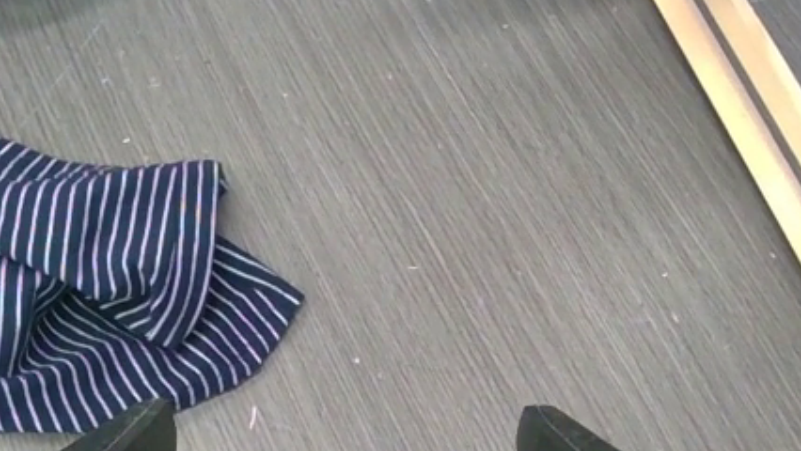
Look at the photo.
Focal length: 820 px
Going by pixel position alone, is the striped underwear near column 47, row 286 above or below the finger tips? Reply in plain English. The striped underwear near column 47, row 286 appears above the finger tips in the picture.
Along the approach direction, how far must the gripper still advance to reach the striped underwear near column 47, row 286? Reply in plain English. The forward distance from the fingertips along the approach axis to the striped underwear near column 47, row 286 is 13.1 cm.
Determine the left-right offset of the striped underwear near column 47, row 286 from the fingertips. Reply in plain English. The side-to-side move that centers the gripper on the striped underwear near column 47, row 286 is 11.6 cm left.
